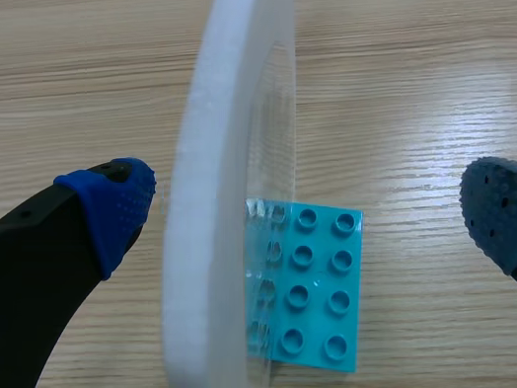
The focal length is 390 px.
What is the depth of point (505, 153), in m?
0.200
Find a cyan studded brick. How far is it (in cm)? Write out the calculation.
Position in the image: (320, 285)
Edges: (298, 365), (304, 204)
Span in pixels = sqrt((304 - 298)^2 + (365 - 204)^2) = 161 px
Real span ≈ 6.3 cm
Depth = focal length * real span / span in pixels = 390 * 6.3 / 161 = 15.3 cm
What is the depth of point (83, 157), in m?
0.222
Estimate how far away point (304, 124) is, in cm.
22.1
